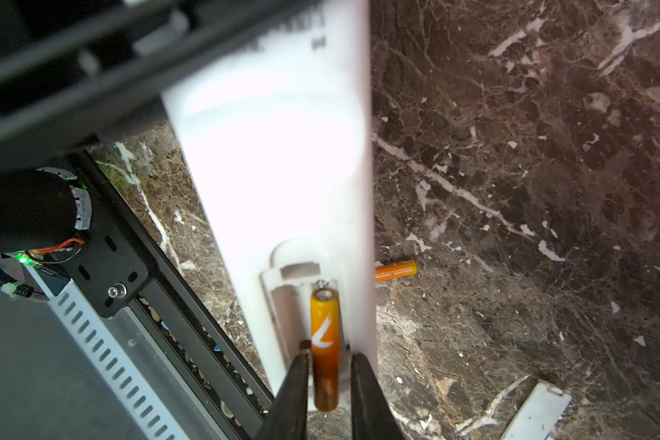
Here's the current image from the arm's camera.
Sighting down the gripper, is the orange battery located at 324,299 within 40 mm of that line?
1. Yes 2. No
1
